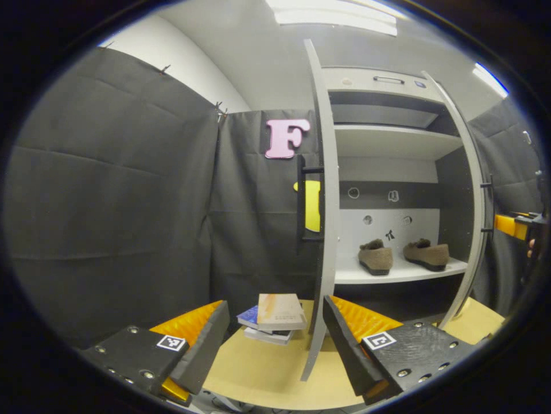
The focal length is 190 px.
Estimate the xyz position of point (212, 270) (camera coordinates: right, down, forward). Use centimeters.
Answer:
(-40.8, 46.7, 107.3)

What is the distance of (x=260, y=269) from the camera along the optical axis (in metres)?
1.05

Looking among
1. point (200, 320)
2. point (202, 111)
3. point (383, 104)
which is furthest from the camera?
point (202, 111)

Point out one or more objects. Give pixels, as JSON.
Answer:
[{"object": "wooden floor", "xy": [258, 374]}]

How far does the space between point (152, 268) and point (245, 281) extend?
0.58 metres

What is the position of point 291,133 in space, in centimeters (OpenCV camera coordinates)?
(11.2, -57.2, 117.1)

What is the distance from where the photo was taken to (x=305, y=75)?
2155mm

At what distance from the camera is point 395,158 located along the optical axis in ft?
2.09

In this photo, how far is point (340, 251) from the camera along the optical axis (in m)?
0.70

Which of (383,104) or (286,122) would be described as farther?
(286,122)

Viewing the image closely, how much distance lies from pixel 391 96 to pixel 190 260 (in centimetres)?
127.2

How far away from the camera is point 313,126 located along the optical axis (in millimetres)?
1148

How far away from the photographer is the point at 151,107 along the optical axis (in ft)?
2.15

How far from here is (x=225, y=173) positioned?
45.25 inches

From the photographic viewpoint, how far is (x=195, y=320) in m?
0.10

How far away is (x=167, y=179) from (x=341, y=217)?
848 millimetres

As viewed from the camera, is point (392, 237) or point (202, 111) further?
point (202, 111)

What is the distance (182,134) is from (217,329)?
1.11 meters
